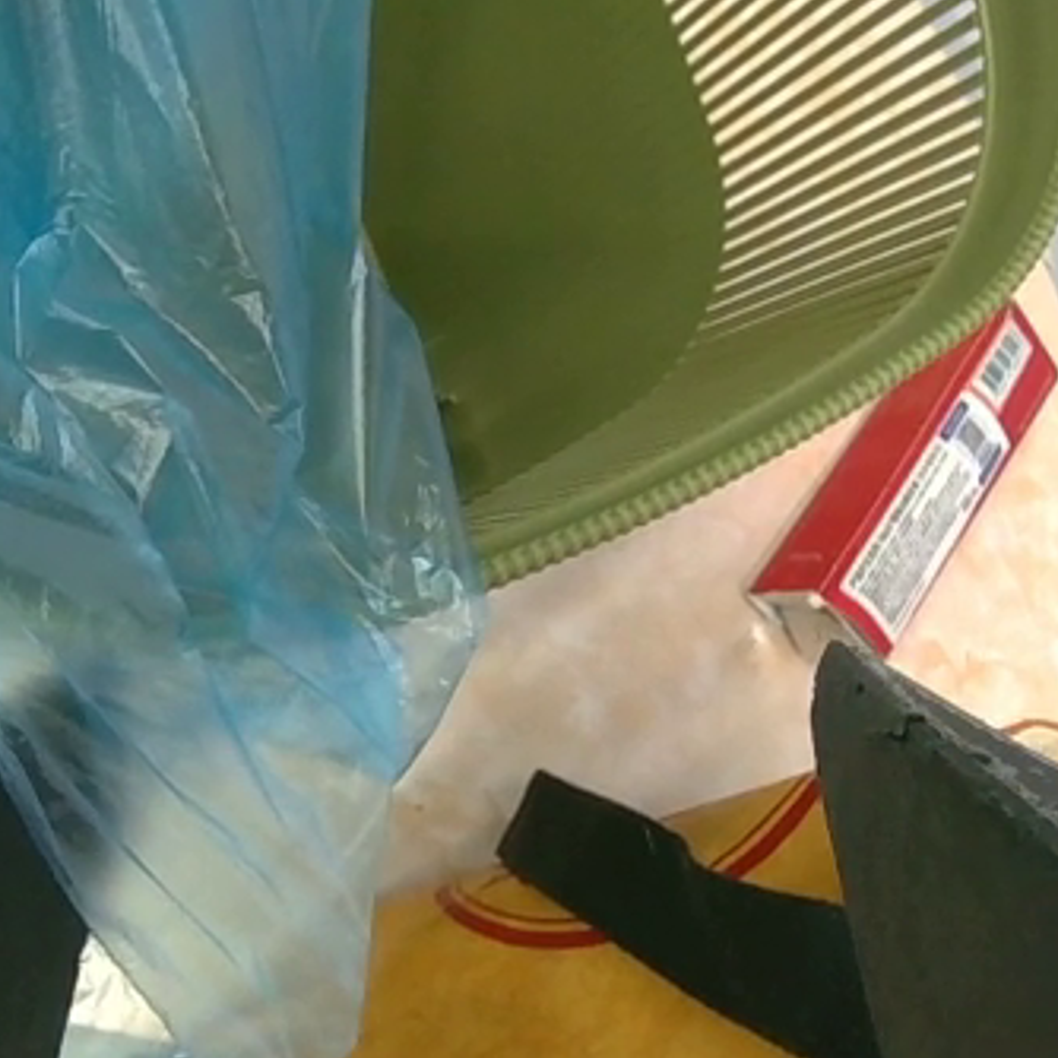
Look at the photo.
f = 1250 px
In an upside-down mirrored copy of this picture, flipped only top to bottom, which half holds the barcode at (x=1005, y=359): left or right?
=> right
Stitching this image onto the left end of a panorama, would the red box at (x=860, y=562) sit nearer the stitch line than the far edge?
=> yes
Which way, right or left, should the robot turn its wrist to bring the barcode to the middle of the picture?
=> right
